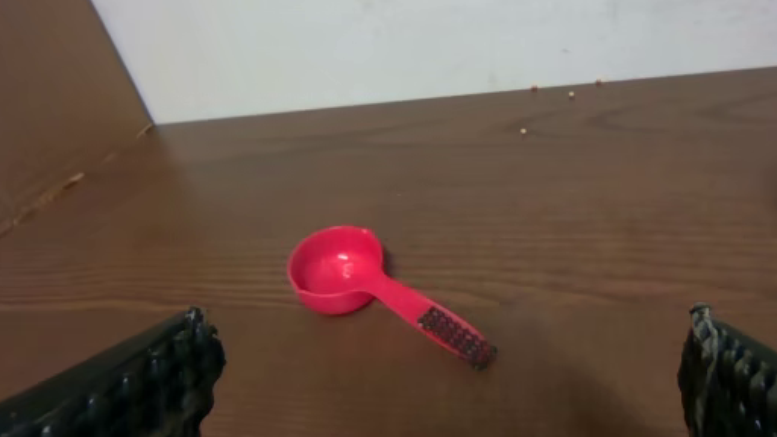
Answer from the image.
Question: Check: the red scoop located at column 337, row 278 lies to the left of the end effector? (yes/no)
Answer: Yes

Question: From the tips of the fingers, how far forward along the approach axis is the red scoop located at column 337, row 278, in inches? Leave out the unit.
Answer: 8.2

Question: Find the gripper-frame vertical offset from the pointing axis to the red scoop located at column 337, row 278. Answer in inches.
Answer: down by 5.9

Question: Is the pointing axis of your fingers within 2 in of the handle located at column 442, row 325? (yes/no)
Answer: No

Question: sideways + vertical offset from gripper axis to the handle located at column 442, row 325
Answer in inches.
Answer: left by 0.3, down by 5.5

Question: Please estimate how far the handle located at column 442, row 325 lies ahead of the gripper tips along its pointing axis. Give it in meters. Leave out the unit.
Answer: 0.152

